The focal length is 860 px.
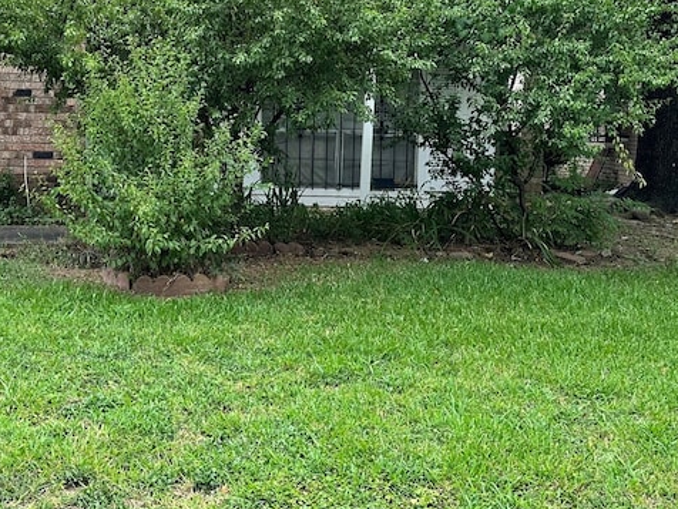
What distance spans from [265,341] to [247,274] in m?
1.79

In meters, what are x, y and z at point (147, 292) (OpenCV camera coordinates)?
(-1.33, 0.26, 5.91)

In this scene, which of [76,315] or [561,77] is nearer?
[76,315]

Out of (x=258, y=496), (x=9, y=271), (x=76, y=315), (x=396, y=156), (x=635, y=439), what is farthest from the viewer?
(x=396, y=156)

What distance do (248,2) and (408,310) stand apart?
8.02 ft

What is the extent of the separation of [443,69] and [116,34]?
8.85 feet

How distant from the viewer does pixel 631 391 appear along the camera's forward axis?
4.51 m

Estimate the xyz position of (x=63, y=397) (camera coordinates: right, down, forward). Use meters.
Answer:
(-1.26, 0.65, 3.89)

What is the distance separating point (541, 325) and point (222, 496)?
298 centimetres

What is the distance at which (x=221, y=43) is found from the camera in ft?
20.7

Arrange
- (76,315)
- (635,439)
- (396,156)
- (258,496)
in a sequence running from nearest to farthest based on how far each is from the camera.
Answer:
(258,496), (635,439), (76,315), (396,156)

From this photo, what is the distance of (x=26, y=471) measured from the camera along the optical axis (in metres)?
3.18

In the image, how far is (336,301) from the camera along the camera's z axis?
5876 millimetres

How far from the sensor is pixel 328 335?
509cm

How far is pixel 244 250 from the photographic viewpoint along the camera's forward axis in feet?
24.0

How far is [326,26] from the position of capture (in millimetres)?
6091

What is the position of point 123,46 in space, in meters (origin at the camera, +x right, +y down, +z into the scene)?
(-1.72, -1.66, 6.57)

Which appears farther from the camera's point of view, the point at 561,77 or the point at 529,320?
the point at 561,77

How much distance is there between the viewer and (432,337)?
17.0 ft

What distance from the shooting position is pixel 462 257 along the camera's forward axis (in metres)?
7.70

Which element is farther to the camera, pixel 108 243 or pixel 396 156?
pixel 396 156

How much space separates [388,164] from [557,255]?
332cm

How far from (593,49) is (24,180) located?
19.9ft
